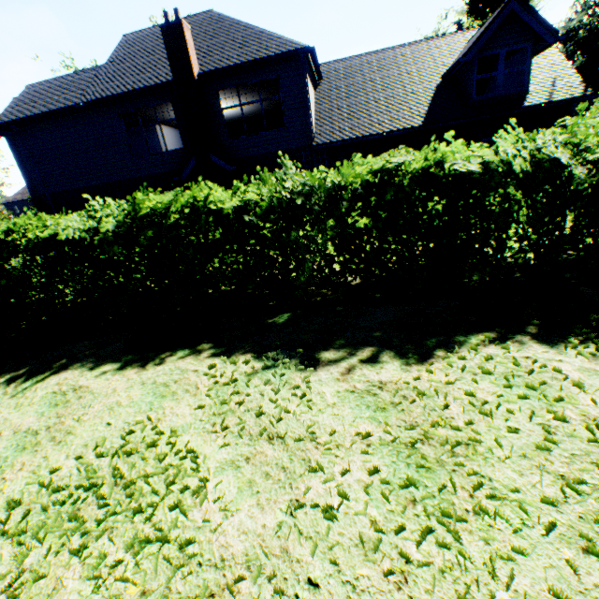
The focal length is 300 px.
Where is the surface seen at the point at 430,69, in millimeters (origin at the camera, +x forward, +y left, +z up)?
(14039, -6164, 10771)

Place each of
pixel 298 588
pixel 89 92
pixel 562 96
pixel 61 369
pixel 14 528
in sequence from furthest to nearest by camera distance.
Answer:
1. pixel 89 92
2. pixel 562 96
3. pixel 61 369
4. pixel 14 528
5. pixel 298 588

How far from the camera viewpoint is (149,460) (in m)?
2.83

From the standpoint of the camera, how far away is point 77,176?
51.2ft

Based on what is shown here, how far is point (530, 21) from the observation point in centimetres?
1065

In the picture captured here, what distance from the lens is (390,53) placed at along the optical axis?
15.4 meters

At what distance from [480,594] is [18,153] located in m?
23.7

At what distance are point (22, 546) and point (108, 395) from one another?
72.1 inches

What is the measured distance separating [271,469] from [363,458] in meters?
0.83

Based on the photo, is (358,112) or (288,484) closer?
(288,484)

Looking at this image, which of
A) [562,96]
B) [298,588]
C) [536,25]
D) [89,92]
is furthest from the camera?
[89,92]

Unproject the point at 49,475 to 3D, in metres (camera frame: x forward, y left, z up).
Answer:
(2.68, 2.24, -1.58)

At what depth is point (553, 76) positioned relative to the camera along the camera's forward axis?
39.6 feet

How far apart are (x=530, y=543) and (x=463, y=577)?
47cm

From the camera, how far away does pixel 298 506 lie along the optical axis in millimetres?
2350

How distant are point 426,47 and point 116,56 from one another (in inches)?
634

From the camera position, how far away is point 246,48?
42.7 feet

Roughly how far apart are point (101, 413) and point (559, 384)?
4.87 meters

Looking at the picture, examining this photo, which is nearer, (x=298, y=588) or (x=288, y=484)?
(x=298, y=588)

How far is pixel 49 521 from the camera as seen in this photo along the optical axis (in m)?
2.38

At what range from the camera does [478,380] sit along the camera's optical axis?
3094 millimetres

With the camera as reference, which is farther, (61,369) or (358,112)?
(358,112)

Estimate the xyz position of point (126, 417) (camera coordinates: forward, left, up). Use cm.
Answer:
(336, 194, -133)
